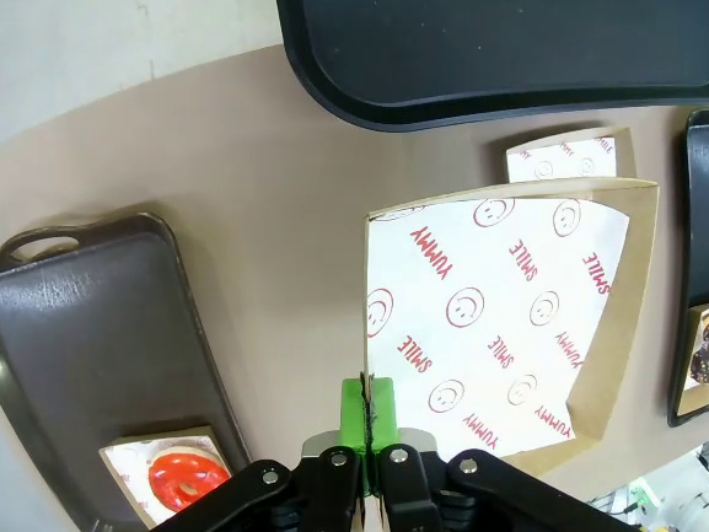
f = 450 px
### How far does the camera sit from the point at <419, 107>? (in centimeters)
33 centimeters

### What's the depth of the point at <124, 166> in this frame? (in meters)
0.34 meters

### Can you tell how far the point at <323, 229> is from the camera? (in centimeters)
36 centimeters

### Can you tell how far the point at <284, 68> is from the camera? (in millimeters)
326 millimeters

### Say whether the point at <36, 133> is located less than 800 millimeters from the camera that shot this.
yes

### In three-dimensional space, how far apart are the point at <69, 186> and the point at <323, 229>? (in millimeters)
235 millimeters

